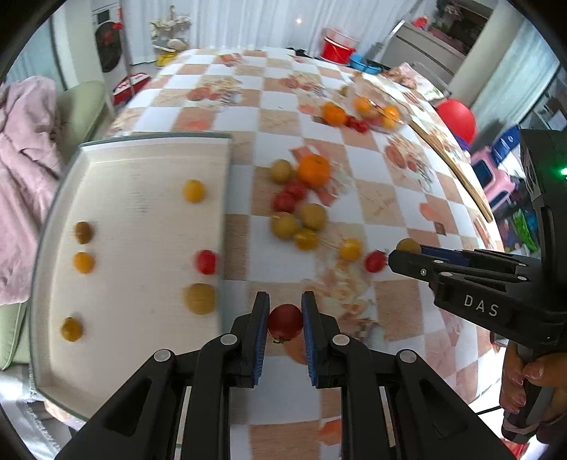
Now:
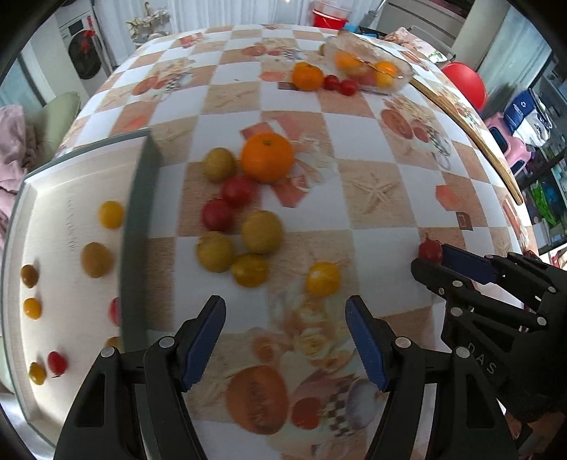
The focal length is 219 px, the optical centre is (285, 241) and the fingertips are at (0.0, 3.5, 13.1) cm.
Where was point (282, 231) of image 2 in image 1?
[325, 218]
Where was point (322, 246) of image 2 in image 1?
[346, 232]
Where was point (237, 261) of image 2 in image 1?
[301, 232]
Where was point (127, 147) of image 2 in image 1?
[209, 143]
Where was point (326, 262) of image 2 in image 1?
[353, 239]
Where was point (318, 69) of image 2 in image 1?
[342, 109]
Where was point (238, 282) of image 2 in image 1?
[297, 247]
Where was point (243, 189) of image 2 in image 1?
[300, 190]
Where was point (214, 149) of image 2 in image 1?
[280, 160]
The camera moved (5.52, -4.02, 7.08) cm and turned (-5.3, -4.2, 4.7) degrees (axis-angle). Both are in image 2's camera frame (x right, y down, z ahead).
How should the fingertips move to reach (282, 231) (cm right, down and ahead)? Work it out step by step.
Match in image 1: (325, 218)
Lens distortion: small
With the camera's turn undone = (325, 218) rotated by (5.3, 4.2, -4.7) degrees = (340, 193)
Disparity in x = 340 − 282 = 58 px
Pixels from centre = 340 − 285 = 55 px
Depth = (focal length × move right − pixels from centre × move ahead) ÷ disparity = (219 × 5.52 − 55 × 7.08) ÷ 58 = (1208.88 − 389.4) ÷ 58 = 819.48 ÷ 58 = 14.1 cm
Right of the camera = (x − centre x) × depth ÷ focal length = (282 − 285) × 14.1 ÷ 219 = -0.2 cm
Down from the camera = (y − centre y) × depth ÷ focal length = (231 − 241) × 14.1 ÷ 219 = -0.6 cm
Offset = (right, down, depth) − fingertips = (-0.2, -0.6, 14.1) − (0.0, 3.5, 13.1) = (-0.2, -4.1, 1.0) cm
Is that point where the fingertips would close? no
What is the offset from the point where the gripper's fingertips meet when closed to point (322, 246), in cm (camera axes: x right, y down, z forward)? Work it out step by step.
Match in image 1: (346, 232)
Lens distortion: small
With the camera's turn undone = (346, 232) rotated by (5.3, 4.2, -4.7) degrees = (363, 205)
Disparity in x = 363 − 322 = 41 px
Pixels from centre = 363 − 285 = 78 px
Depth = (focal length × move right − pixels from centre × move ahead) ÷ disparity = (219 × 5.52 − 78 × 7.08) ÷ 41 = (1208.88 − 552.24) ÷ 41 = 656.64 ÷ 41 = 16.0 cm
Right of the camera = (x − centre x) × depth ÷ focal length = (322 − 285) × 16.0 ÷ 219 = 2.7 cm
Down from the camera = (y − centre y) × depth ÷ focal length = (246 − 241) × 16.0 ÷ 219 = 0.4 cm
Offset = (right, down, depth) − fingertips = (2.7, 0.4, 16.0) − (0.0, 3.5, 13.1) = (2.7, -3.1, 2.9) cm
Is that point where the fingertips would close? no
